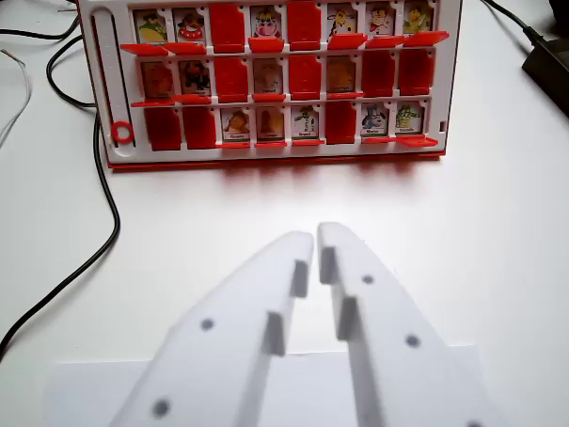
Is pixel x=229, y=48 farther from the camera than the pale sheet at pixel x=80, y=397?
Yes
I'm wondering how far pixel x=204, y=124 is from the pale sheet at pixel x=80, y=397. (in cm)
22 centimetres
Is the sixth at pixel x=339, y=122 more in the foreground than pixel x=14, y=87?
Yes
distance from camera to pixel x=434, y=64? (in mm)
270 millimetres
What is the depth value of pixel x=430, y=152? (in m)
0.30 metres
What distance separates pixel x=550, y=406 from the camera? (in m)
0.21 metres
